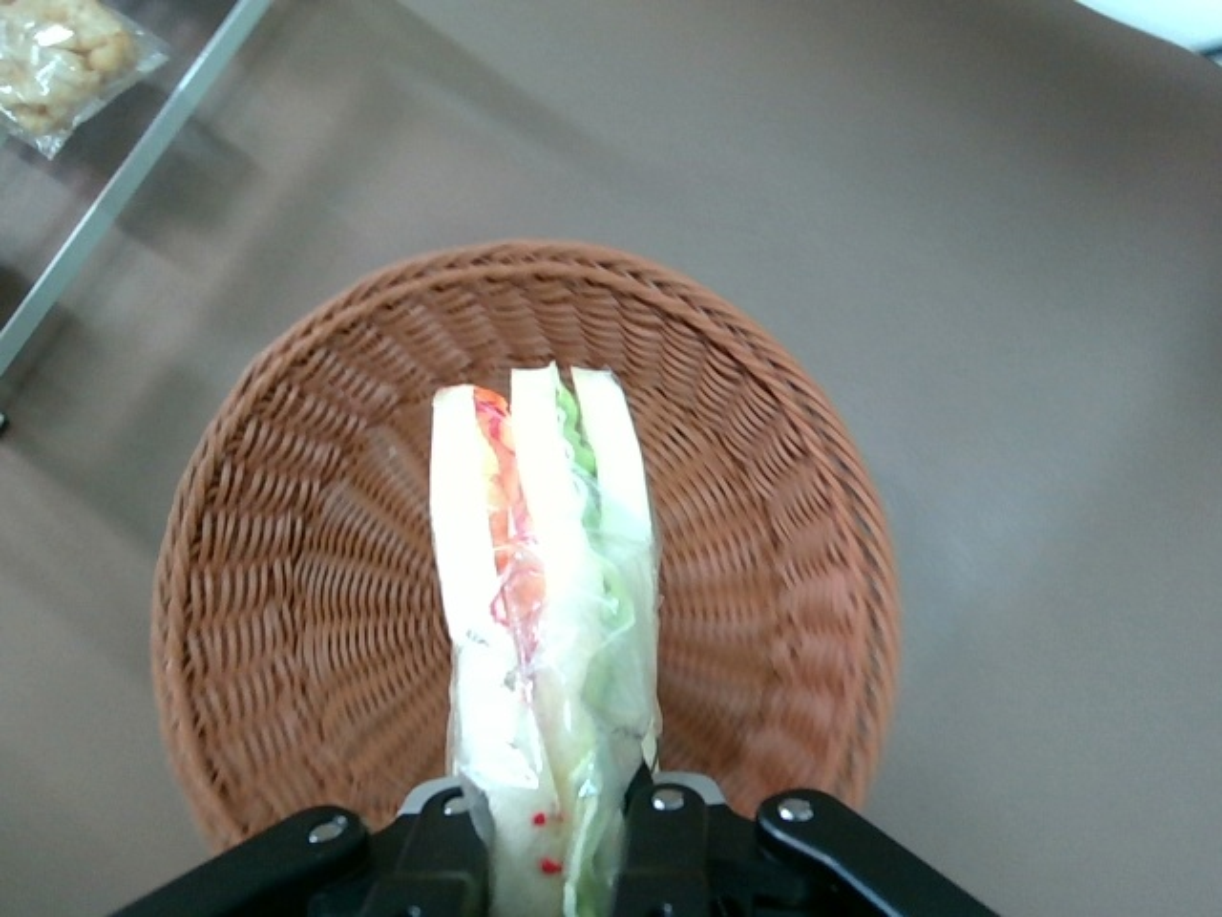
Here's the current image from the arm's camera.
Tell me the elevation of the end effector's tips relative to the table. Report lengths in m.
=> 0.169 meters
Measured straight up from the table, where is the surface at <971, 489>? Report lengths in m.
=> 0.000 meters
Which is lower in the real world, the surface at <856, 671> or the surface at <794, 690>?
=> the surface at <794, 690>
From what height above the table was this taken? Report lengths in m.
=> 0.335 meters
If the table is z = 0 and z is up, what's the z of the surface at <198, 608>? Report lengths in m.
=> 0.046 meters
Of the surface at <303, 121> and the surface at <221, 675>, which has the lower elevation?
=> the surface at <303, 121>
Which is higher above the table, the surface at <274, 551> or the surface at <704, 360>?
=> the surface at <704, 360>
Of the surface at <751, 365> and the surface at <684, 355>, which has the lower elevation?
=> the surface at <684, 355>
